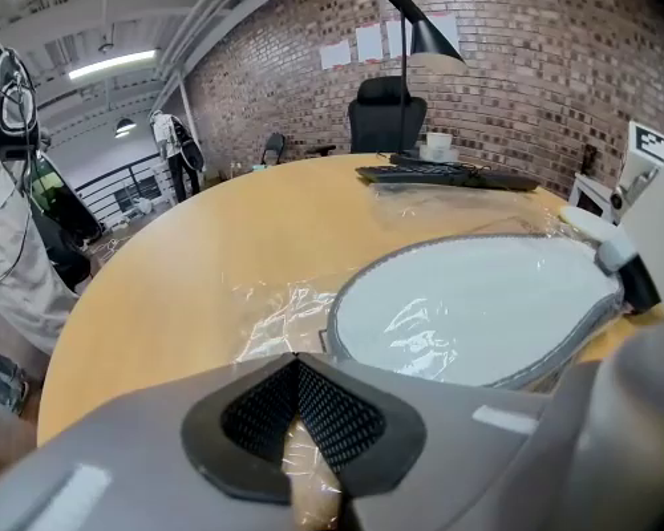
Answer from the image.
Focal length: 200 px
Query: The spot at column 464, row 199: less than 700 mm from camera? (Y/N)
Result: Y
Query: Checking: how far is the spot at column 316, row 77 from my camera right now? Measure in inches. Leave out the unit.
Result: 59.3
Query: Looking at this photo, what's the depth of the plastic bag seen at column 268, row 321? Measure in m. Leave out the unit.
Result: 0.142
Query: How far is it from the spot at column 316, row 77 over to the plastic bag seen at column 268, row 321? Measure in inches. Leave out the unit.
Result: 90.8
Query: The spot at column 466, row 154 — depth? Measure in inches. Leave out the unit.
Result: 49.9
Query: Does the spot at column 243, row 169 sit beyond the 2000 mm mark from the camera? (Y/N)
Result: Y
